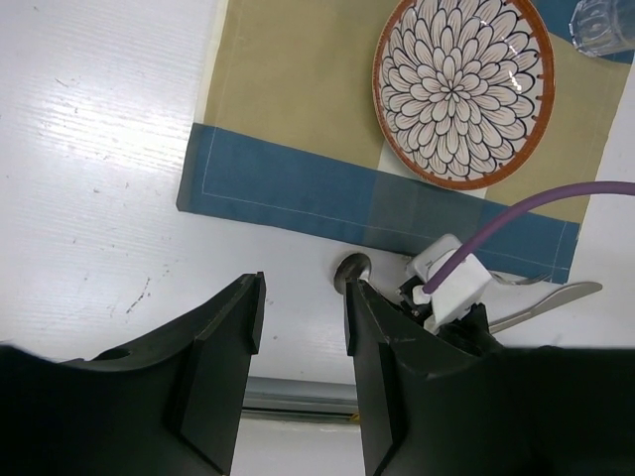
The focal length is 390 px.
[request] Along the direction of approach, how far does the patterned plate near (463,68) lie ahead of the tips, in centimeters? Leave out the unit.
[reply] 31.9
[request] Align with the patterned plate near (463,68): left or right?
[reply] right
